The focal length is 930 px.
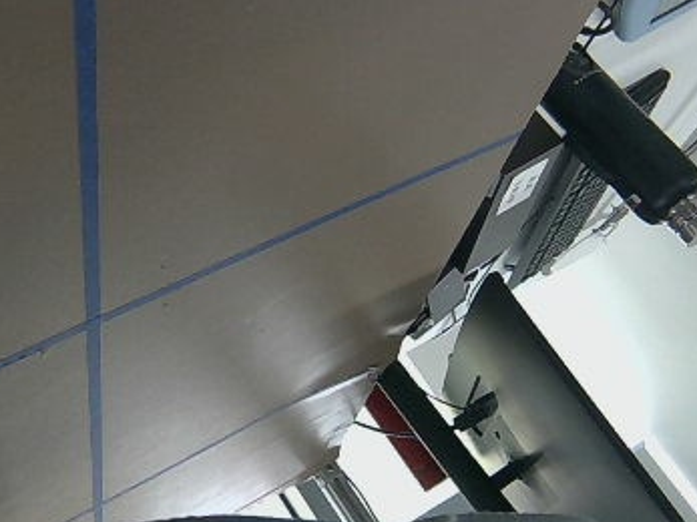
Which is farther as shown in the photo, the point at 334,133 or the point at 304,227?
the point at 304,227

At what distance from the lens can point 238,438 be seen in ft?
3.459

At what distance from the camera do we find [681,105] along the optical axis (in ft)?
4.513

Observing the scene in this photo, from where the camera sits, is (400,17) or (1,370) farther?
(1,370)

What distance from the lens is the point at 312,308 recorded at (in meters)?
0.852

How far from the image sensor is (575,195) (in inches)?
51.31

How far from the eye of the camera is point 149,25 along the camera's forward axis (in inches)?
16.75

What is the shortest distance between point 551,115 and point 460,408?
43.0 cm

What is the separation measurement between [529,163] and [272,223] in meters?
0.424

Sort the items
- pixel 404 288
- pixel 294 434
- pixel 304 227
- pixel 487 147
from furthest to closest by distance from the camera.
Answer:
pixel 294 434 → pixel 404 288 → pixel 487 147 → pixel 304 227

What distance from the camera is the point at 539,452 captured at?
109.6 cm

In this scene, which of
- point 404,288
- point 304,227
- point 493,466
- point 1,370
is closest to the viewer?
point 1,370

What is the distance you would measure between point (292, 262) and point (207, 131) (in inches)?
9.06

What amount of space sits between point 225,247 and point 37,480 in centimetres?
30.6

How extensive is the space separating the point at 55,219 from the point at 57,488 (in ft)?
1.387

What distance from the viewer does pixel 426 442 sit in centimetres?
118.8

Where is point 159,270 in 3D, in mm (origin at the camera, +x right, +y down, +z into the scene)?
(-127, 6, 619)

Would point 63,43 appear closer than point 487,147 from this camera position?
Yes

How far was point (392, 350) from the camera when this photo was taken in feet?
3.746

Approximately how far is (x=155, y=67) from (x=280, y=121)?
12.2 centimetres

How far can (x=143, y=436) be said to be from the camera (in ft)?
2.822

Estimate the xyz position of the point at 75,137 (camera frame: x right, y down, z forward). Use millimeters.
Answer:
(-135, -61, 455)

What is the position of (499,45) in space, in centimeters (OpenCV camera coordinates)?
(10.1, -14.6, 65.7)
